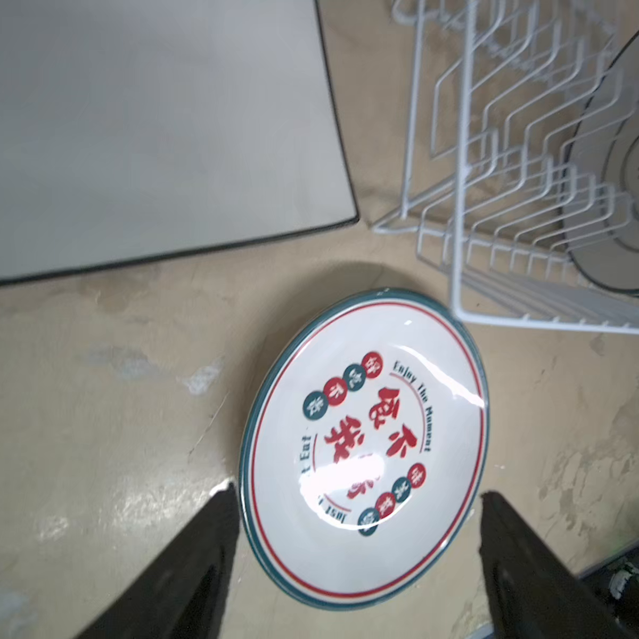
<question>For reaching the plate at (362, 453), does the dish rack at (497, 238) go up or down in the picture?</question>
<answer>Down.</answer>
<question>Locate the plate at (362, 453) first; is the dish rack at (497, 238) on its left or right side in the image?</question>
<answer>Right.</answer>
